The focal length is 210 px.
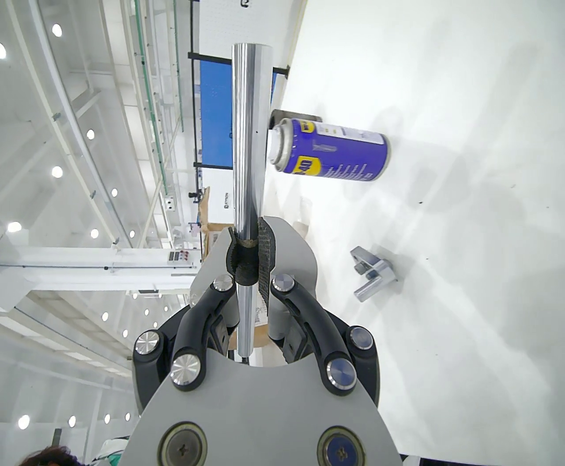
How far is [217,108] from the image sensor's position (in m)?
2.65

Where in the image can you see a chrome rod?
(247,132)

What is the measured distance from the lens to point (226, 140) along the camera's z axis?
2.96m

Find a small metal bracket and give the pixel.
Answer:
[373, 274]

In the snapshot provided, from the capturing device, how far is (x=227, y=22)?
2.03 meters
